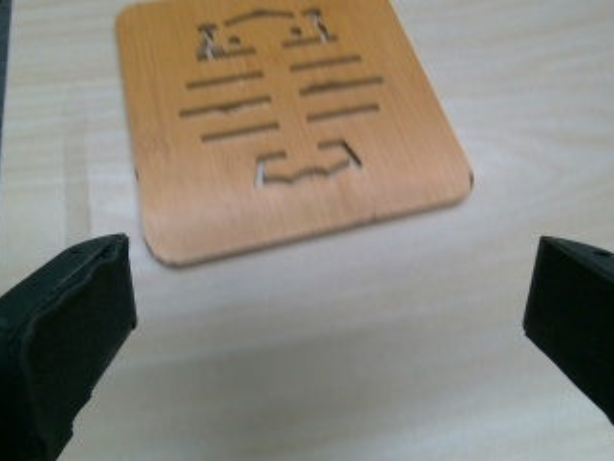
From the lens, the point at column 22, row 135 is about 173 millimeters away.
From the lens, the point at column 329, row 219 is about 173 millimeters away.
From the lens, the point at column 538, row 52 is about 219 millimeters away.
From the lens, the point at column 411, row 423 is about 148 millimeters away.
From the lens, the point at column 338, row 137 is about 188 millimeters away.
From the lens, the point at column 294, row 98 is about 194 millimeters away.
